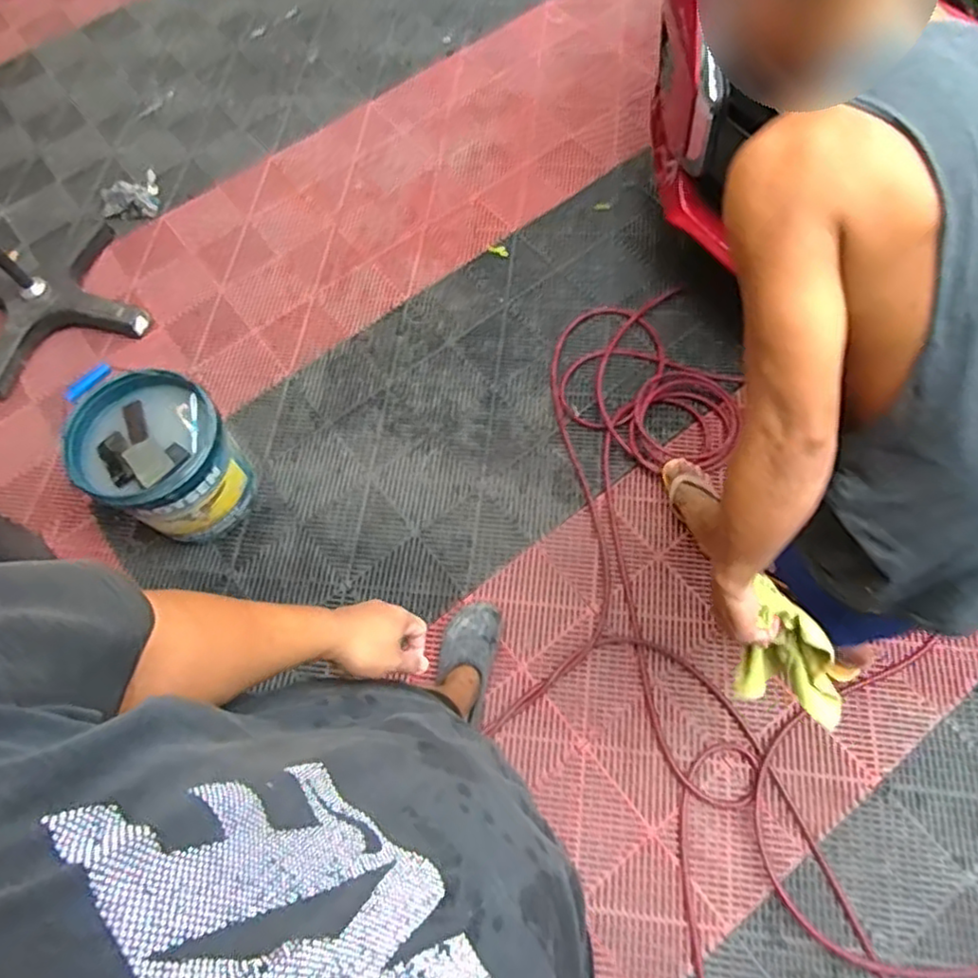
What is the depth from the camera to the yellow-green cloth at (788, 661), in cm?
84.3
